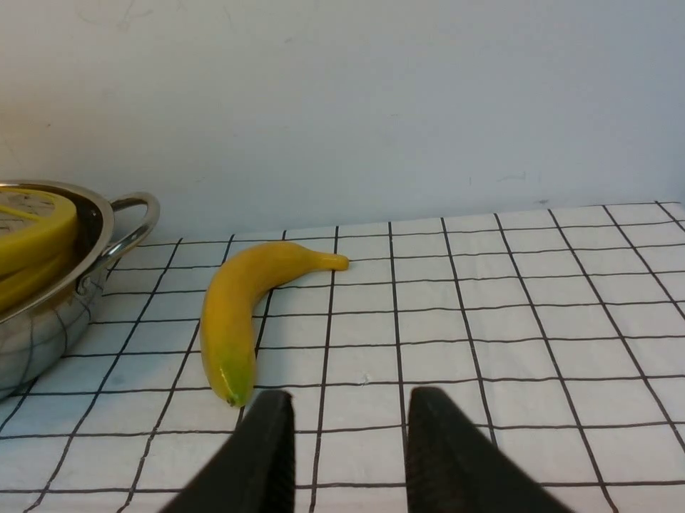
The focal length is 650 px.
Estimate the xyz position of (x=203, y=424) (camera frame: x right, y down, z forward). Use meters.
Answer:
(-0.075, 0.091, 0.349)

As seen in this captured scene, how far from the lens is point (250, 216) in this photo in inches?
22.36

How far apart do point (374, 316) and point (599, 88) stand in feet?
0.816

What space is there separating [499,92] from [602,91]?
76mm

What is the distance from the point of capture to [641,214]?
52.0 centimetres

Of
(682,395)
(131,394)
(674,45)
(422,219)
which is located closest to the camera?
(682,395)

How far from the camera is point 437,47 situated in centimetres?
48.4

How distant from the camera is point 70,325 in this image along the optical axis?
40.3 centimetres

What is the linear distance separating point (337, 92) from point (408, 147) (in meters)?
0.072

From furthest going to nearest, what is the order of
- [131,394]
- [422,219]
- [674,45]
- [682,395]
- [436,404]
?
[422,219] > [674,45] > [131,394] > [682,395] > [436,404]

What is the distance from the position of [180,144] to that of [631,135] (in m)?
0.359

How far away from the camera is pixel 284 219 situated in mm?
567

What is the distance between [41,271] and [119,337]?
0.077m

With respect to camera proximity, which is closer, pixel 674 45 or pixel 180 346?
pixel 180 346

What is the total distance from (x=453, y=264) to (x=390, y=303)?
0.069 m

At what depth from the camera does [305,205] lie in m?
0.559

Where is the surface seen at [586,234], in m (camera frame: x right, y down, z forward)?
(0.186, -0.017, 0.499)

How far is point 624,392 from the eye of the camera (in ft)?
1.127

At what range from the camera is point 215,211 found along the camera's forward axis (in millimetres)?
567

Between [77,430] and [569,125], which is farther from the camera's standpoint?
[569,125]

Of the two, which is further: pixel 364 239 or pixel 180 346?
pixel 364 239

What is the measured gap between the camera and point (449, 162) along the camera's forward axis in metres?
0.531

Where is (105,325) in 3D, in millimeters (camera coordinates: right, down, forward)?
(-165, 49, 448)
